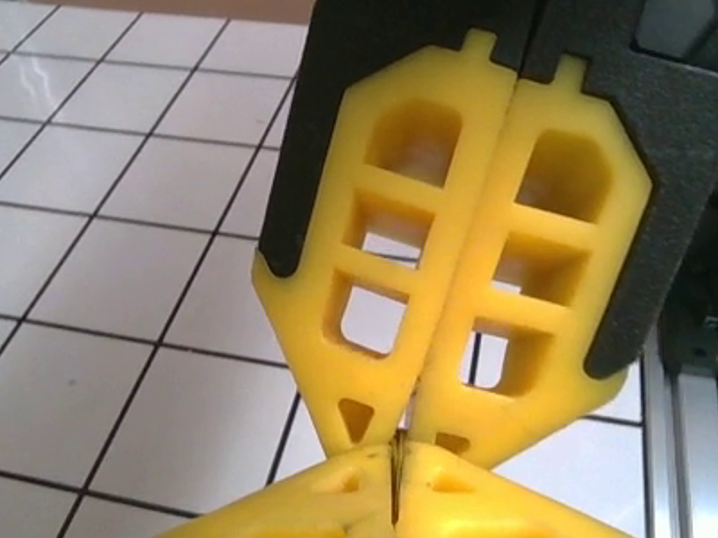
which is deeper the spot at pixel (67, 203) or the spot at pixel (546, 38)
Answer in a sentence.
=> The farther one is the spot at pixel (67, 203).
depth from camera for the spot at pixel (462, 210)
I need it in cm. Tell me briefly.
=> 8.9 cm from the camera.
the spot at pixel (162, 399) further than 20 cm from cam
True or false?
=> True
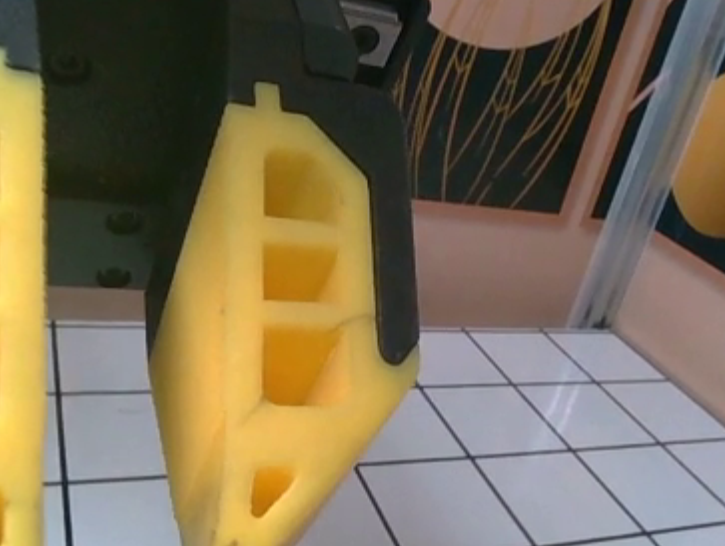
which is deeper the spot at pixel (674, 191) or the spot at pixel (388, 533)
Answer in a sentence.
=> The farther one is the spot at pixel (674, 191).
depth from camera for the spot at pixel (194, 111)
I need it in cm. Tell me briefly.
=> 12.0 cm from the camera.
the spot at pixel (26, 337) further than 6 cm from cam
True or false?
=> True
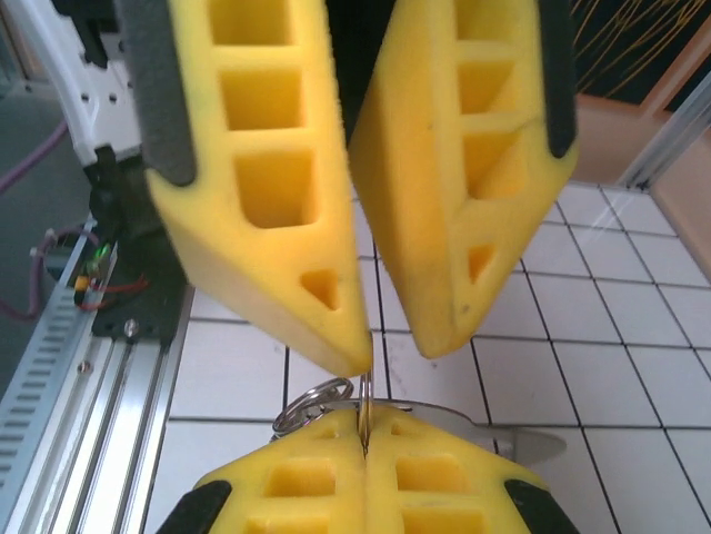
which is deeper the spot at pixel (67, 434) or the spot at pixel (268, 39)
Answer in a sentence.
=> The farther one is the spot at pixel (67, 434).
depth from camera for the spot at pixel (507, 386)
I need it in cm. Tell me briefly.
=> 45.6 cm from the camera.
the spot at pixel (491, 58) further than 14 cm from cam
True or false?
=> False
